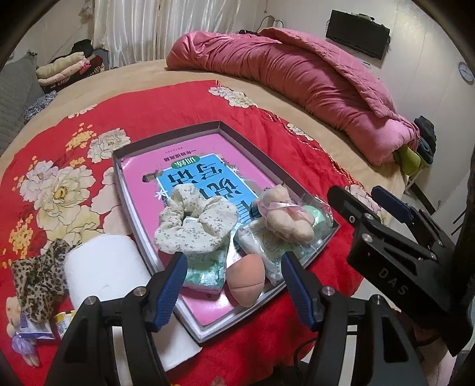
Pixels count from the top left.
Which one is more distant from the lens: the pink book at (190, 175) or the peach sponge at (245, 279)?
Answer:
The pink book.
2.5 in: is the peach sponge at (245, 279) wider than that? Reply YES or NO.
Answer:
NO.
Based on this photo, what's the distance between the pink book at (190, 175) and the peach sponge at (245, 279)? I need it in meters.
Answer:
About 0.183 m.
